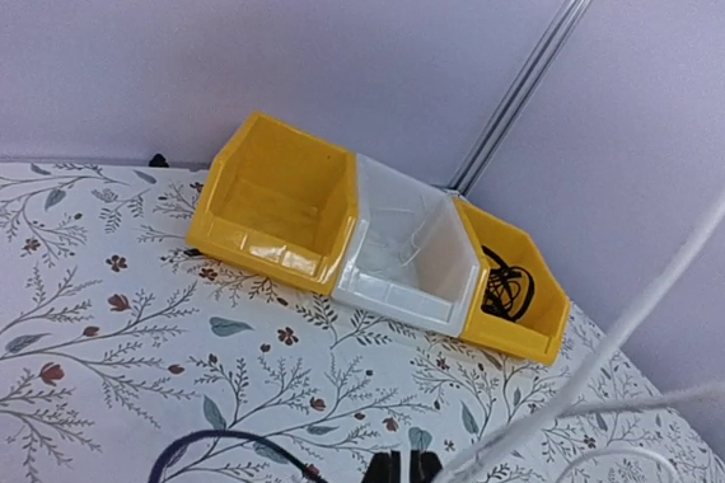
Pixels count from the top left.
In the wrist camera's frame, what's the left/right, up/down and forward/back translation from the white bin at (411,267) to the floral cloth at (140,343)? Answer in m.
left 0.177 metres, down 0.040 metres, back 0.237 metres
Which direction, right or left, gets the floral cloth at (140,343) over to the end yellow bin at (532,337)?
right
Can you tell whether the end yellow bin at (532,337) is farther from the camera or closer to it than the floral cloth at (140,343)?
farther
